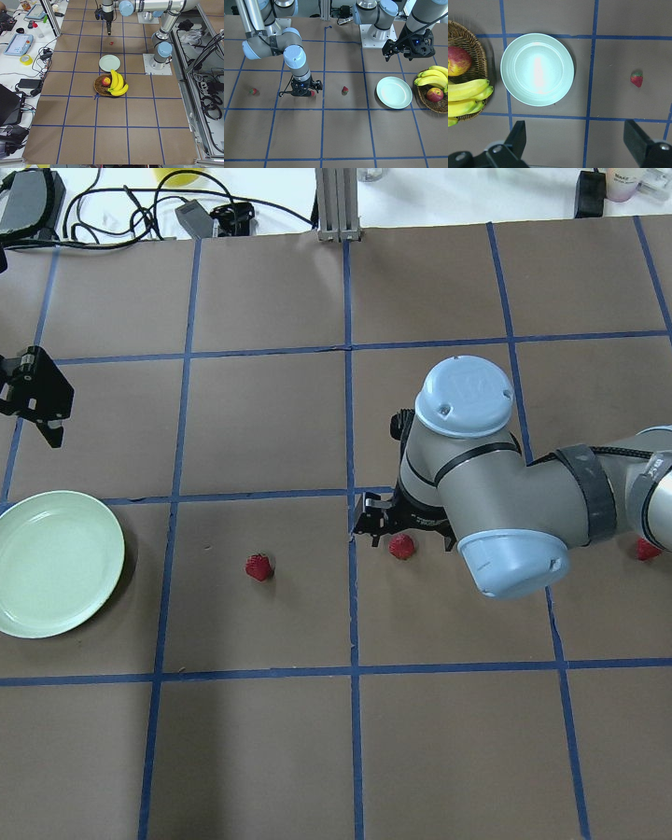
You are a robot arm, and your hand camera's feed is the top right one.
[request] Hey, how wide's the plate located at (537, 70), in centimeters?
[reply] 19.6 centimeters
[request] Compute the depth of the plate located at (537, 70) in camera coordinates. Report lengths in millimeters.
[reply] 454 millimeters
